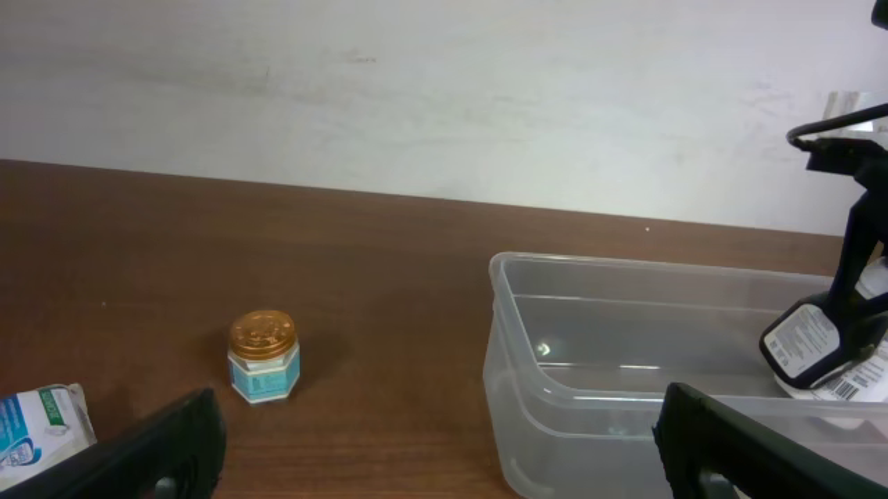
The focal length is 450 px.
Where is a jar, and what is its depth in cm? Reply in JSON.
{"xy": [264, 344], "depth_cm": 27.6}
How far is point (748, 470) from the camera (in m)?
0.07
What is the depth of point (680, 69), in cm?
58.4
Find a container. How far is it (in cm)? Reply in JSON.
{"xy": [612, 327], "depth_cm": 35.0}
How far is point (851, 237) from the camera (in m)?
0.28
